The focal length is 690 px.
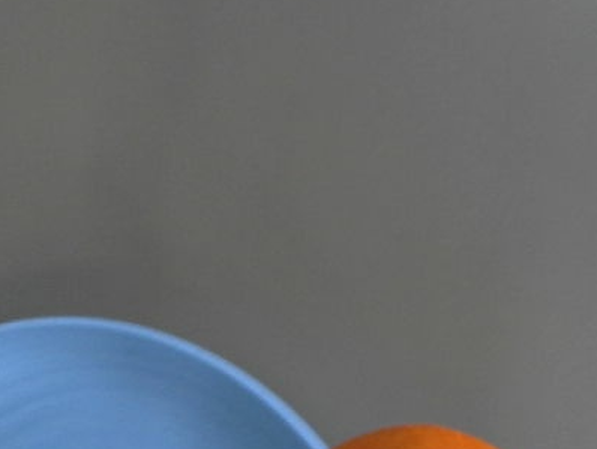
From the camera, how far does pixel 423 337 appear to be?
0.246 metres

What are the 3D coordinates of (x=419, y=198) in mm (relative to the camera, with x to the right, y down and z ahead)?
(44, -9, 247)

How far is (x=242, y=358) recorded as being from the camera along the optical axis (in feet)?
0.852

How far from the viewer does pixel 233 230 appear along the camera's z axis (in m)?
0.261

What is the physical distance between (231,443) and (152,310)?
58 millimetres

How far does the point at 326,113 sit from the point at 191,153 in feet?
0.175

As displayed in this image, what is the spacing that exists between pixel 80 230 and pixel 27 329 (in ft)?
0.138

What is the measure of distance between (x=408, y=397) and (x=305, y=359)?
0.040 meters

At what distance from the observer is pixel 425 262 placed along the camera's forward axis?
0.246 metres

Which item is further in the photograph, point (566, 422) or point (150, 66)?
point (150, 66)

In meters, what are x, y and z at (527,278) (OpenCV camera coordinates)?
(0.081, 0.019, 0.239)

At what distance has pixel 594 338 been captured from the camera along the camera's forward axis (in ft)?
0.766

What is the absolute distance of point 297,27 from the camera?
258 mm

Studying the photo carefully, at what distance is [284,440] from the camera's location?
241 mm

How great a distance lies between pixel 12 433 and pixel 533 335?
19.7 centimetres

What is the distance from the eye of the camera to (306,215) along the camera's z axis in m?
0.256

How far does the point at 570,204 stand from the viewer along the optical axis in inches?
9.30

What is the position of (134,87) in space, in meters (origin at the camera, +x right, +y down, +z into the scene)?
(-0.062, -0.052, 0.270)

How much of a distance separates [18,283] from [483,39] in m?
0.198

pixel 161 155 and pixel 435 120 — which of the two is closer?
pixel 435 120

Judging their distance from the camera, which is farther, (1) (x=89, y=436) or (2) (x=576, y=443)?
(1) (x=89, y=436)
